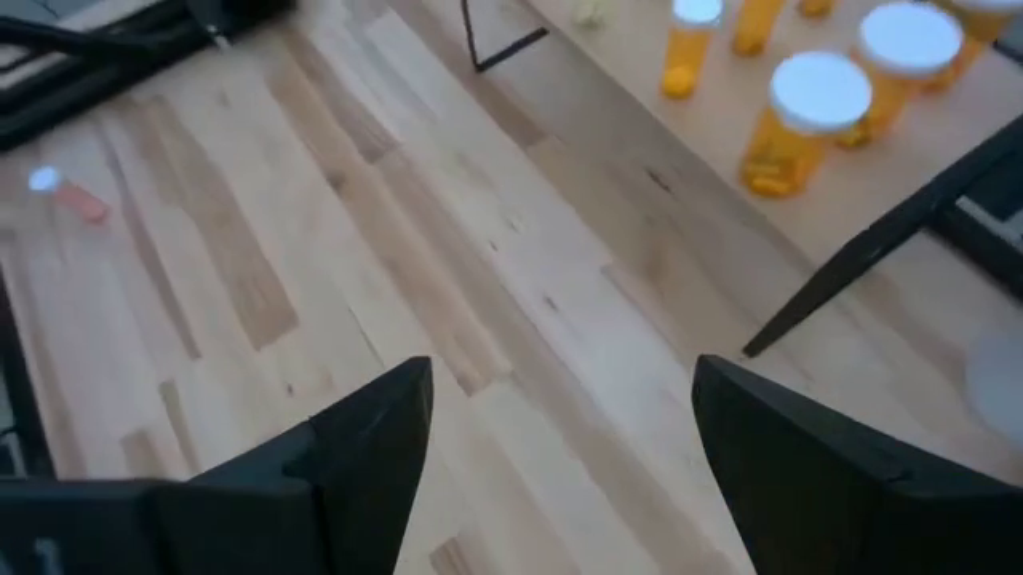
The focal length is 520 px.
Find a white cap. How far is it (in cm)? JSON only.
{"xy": [819, 82], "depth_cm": 24.5}
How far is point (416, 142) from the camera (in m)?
0.532
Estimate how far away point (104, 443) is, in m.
0.435
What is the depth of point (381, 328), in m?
0.453
